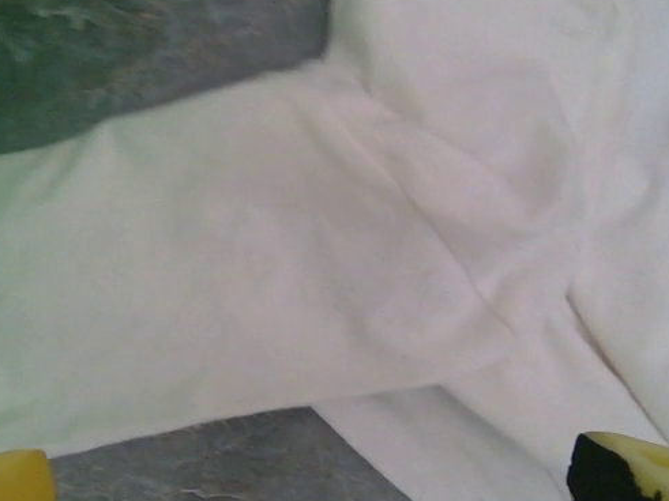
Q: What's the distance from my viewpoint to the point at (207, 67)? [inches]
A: 8.2 inches.
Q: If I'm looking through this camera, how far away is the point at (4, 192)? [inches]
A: 7.7 inches.
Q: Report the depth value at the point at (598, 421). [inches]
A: 8.6 inches.
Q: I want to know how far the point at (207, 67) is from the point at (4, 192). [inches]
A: 3.6 inches.
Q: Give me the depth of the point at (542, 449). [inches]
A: 8.5 inches.
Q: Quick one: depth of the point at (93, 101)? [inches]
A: 8.0 inches.
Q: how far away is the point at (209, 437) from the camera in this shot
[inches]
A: 7.9 inches.
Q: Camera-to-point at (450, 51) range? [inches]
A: 8.8 inches.
